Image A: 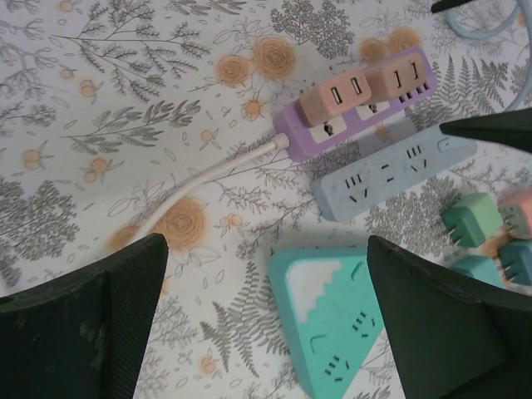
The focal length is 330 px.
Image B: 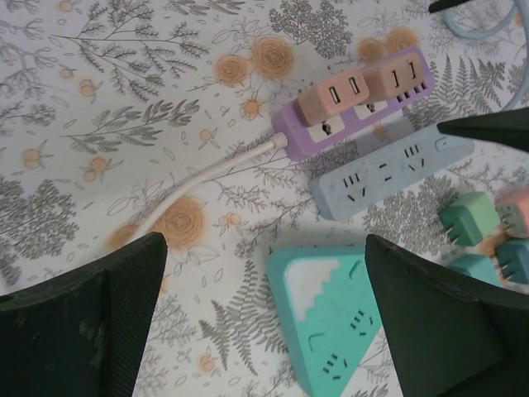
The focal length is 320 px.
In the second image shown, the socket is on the right.
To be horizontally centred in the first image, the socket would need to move left.
